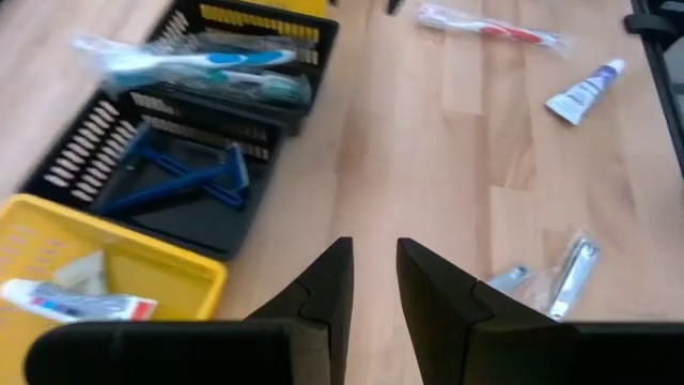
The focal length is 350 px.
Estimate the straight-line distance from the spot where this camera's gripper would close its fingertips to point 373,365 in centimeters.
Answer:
17.4

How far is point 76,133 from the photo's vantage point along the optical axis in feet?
0.839

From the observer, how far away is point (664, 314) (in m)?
0.280

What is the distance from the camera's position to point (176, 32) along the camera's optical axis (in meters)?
0.320

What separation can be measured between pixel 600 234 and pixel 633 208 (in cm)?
4.9

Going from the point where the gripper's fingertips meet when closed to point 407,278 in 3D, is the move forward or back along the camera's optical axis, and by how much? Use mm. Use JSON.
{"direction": "back", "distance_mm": 19}

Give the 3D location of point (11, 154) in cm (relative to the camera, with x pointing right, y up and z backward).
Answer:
(-28.8, 3.5, -29.5)

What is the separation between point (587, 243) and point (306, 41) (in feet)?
1.034

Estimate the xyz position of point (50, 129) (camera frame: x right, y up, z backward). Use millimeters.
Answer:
(-265, 59, -308)

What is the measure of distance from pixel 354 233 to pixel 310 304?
0.225 meters

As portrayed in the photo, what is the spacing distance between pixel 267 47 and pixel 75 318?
0.857 feet

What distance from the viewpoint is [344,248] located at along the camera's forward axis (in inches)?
3.82

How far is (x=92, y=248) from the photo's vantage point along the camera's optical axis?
0.860ft

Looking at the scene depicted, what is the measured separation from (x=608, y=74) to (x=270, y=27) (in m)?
0.356

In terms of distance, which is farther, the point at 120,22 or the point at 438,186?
the point at 120,22

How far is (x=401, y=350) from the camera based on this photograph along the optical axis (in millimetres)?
254

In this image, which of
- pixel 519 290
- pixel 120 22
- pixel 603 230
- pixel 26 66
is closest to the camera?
pixel 519 290

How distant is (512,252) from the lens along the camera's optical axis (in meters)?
0.292

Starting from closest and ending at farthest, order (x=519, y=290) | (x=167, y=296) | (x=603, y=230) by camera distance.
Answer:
(x=167, y=296) < (x=519, y=290) < (x=603, y=230)

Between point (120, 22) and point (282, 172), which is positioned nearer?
point (282, 172)

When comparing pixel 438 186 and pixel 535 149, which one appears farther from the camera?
pixel 535 149

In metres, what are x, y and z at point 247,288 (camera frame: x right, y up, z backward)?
(-0.075, -0.071, -0.265)

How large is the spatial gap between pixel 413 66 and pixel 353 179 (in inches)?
6.01

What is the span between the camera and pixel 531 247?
29.6 cm

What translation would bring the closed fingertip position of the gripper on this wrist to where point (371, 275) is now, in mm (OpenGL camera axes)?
(11, -44, -166)

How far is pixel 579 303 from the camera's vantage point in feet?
0.914

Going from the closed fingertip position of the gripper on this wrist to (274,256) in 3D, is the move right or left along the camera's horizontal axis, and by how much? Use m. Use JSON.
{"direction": "left", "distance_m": 0.067}
